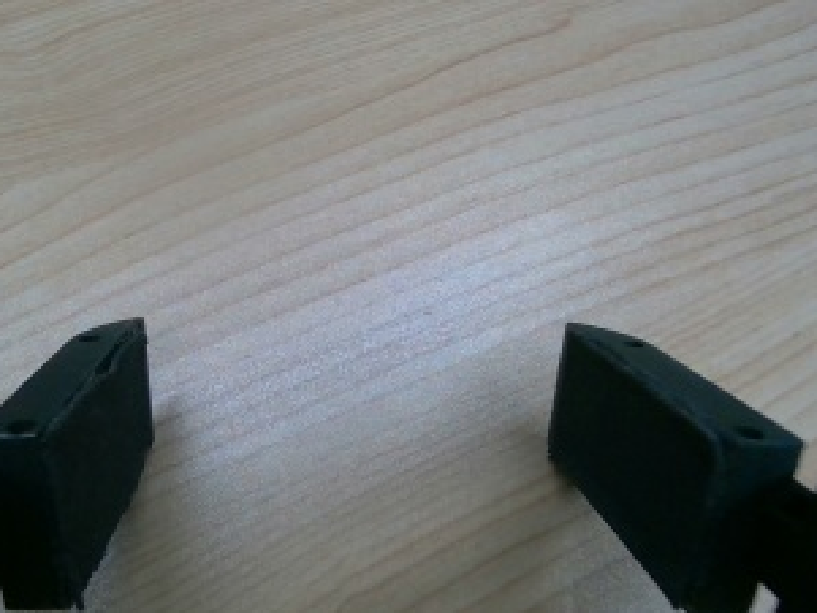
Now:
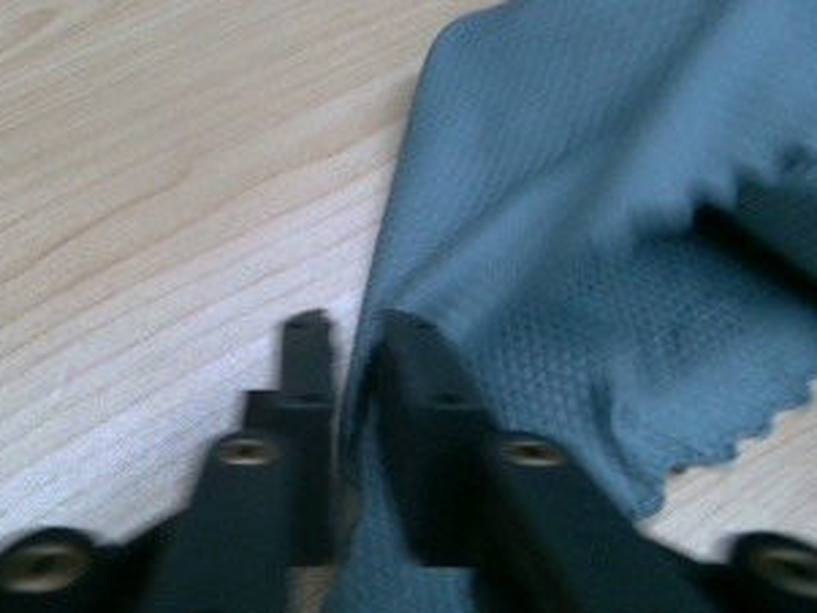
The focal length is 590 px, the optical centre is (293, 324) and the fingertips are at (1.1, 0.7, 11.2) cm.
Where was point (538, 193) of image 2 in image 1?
out of view
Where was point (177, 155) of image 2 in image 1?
[555, 6]
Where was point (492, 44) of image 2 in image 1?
out of view
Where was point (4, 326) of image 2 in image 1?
[409, 125]
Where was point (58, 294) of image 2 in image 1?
[457, 106]
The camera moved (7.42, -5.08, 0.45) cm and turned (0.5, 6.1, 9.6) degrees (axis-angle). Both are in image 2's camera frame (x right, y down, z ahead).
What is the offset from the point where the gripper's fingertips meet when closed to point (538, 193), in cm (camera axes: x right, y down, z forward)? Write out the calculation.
In image 1: out of view, so can't triangulate
Estimated depth ≈ 14.5 cm
Right of the camera = (x - centre x) · depth / focal length = (538 - 293) · 14.5 / 590 = 6.0 cm
Down from the camera = (y - centre y) · depth / focal length = (193 - 324) · 14.5 / 590 = -3.2 cm
From the fingertips = (right, down, depth) - fingertips = (6.0, -3.2, 14.5) - (1.1, 0.7, 11.2) = (4.9, -3.9, 3.3) cm
Between the fingers? no
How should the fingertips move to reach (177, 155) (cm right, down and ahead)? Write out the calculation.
In image 1: (555, 6)
Lens distortion: small
Corrected for the turn = (555, 6) rotated by (-0.5, -6.1, -9.6) degrees = (429, -9)
Shift in x = 429 - 177 = 252 px
Pixels from centre = 429 - 293 = 136 px
Depth = (focal length · move right - pixels from centre · move ahead) / shift = (590 · 7.42 - 136 · 0.45) / 252 = (4377.8 - 61.2) / 252 = 4316.6 / 252 = 17.1 cm
Right of the camera = (x - centre x) · depth / focal length = (177 - 293) · 17.1 / 590 = -3.4 cm
Down from the camera = (y - centre y) · depth / focal length = (155 - 324) · 17.1 / 590 = -4.9 cm
From the fingertips = (right, down, depth) - fingertips = (-3.4, -4.9, 17.1) - (1.1, 0.7, 11.2) = (-4.5, -5.6, 5.9) cm
Between the fingers? no
